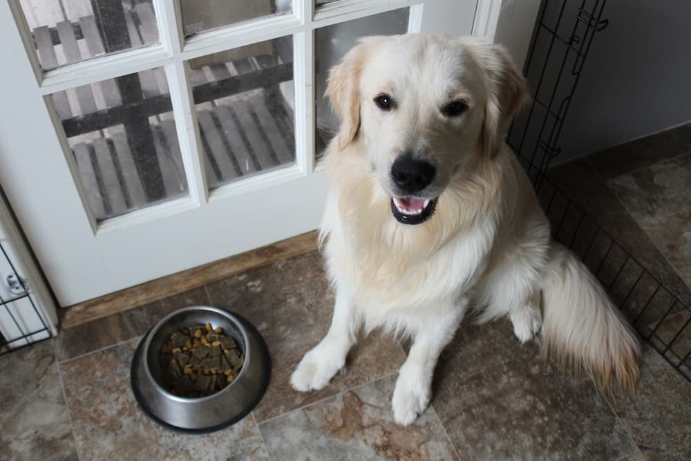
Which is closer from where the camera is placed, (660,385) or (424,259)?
(424,259)

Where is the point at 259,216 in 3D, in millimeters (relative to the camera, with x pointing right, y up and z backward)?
(-251, 40, -2043)

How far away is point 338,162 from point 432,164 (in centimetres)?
29

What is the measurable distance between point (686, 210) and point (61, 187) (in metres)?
1.92

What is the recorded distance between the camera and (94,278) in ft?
6.41

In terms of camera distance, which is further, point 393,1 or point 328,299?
point 328,299

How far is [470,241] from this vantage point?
1.54m

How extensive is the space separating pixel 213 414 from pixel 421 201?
0.79 meters

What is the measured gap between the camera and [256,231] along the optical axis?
2092 millimetres

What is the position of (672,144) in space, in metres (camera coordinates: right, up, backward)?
(1.16, 0.30, -2.48)

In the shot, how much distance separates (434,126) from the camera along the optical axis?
1289mm

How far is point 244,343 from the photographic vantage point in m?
1.83

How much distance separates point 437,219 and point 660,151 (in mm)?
1350

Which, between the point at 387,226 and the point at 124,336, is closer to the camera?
the point at 387,226

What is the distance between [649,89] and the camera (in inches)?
90.7

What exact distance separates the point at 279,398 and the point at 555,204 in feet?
3.66

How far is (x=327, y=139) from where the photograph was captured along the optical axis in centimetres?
196

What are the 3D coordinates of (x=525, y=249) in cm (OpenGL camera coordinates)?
(46, -5, -178)

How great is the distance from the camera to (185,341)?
188 centimetres

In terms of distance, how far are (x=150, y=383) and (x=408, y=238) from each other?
76 centimetres

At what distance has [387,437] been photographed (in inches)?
71.4
